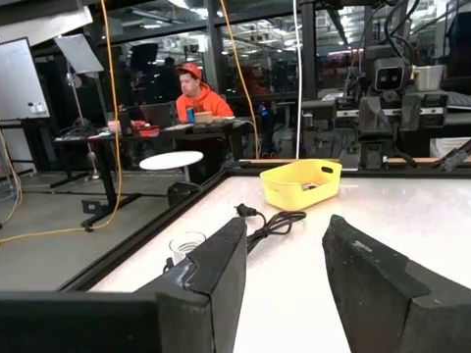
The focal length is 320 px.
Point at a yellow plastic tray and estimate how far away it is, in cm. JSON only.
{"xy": [325, 170], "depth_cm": 68.1}
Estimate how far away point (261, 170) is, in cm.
83.8
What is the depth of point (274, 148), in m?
3.580
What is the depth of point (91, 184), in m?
3.984
